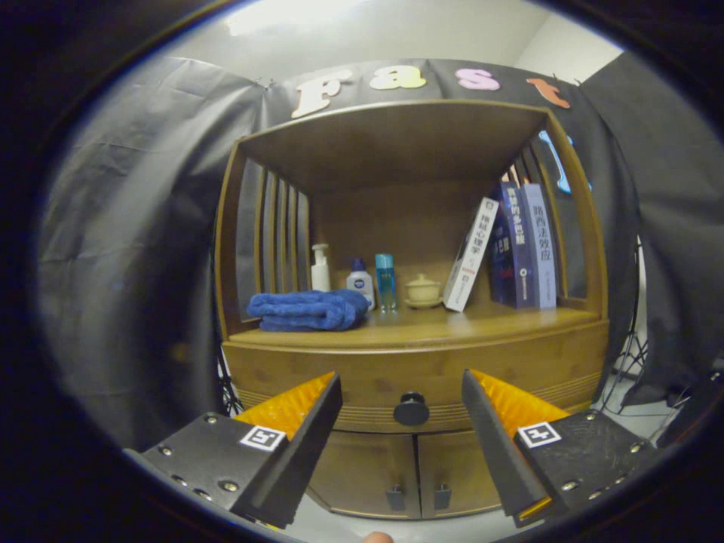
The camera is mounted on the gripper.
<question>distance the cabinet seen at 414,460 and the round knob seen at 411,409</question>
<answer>About 13.4 cm.</answer>
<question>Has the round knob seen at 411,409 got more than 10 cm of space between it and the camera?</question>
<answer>Yes.</answer>
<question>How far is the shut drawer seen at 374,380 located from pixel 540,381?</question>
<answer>About 20.5 cm.</answer>
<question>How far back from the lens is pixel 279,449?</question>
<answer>About 6.0 cm.</answer>
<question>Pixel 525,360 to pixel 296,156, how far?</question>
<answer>About 55.9 cm.</answer>
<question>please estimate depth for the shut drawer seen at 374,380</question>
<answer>About 25.8 cm.</answer>
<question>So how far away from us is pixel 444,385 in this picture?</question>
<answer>About 23.9 cm.</answer>
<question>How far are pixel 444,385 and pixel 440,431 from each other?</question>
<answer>About 7.9 cm.</answer>
